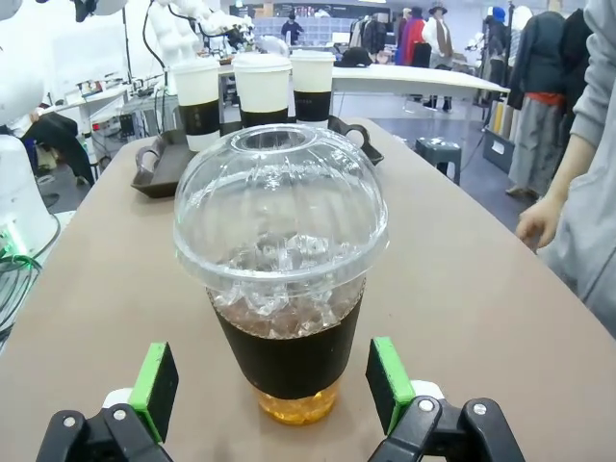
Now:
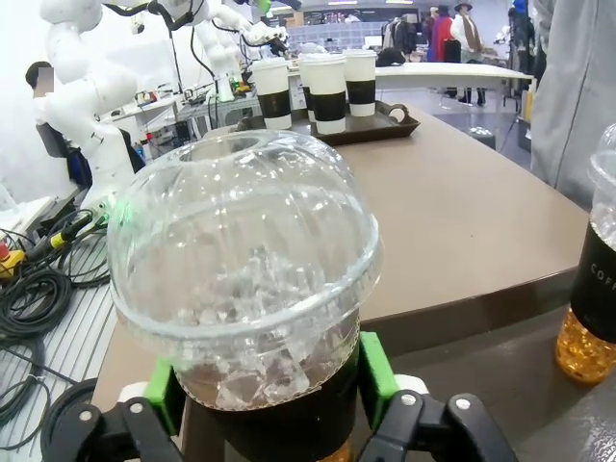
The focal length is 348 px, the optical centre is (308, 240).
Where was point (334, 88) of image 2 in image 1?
[272, 104]
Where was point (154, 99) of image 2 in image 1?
[100, 89]
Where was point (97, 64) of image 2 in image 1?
[1, 65]
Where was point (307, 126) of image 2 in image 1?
hidden
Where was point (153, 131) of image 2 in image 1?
[101, 121]
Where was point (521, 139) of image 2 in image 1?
[487, 150]
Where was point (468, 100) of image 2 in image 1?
[433, 105]
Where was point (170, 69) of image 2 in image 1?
[121, 57]
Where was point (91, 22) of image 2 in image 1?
[11, 9]
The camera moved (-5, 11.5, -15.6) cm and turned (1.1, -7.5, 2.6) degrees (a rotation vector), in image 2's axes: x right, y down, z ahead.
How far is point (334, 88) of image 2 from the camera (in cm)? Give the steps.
In image 1: (272, 104)
Lens distortion: too large to triangulate
Depth ~ 66.0 cm
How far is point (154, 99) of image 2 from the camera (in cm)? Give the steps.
In image 1: (100, 89)
Lens distortion: too large to triangulate
Depth ~ 215.5 cm
